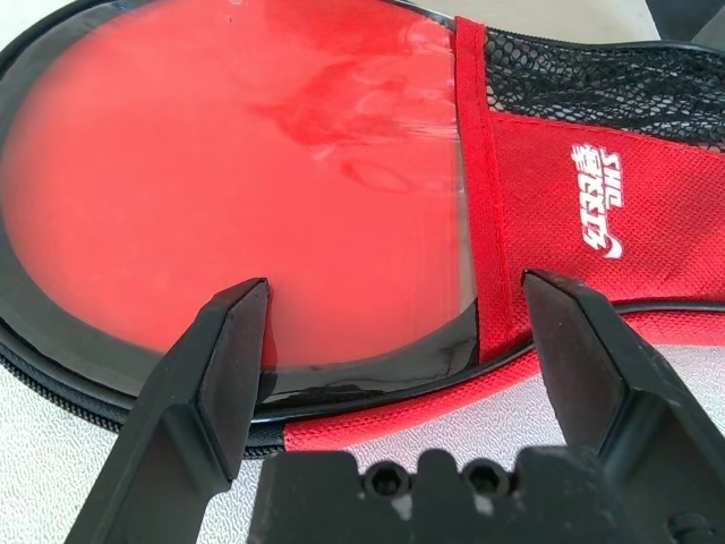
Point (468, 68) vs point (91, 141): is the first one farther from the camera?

Yes

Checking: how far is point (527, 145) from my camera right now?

0.149m

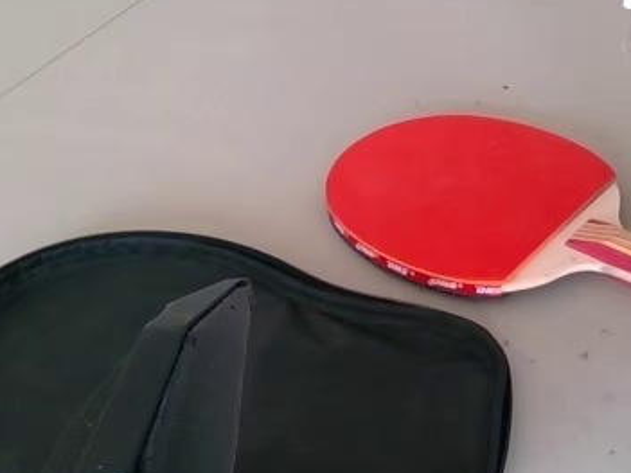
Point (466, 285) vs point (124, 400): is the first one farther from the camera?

Yes

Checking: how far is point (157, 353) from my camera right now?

0.098m

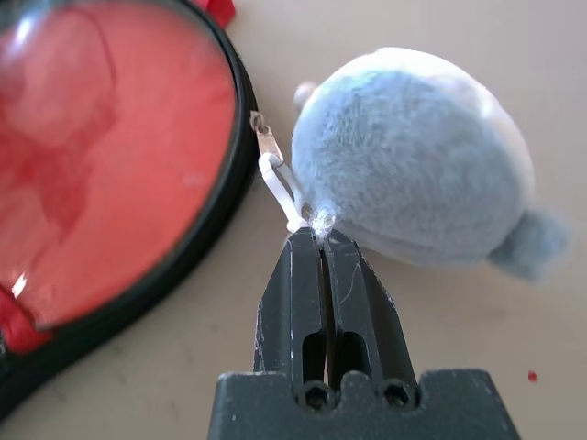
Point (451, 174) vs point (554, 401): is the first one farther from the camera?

No

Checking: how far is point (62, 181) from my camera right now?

0.184m

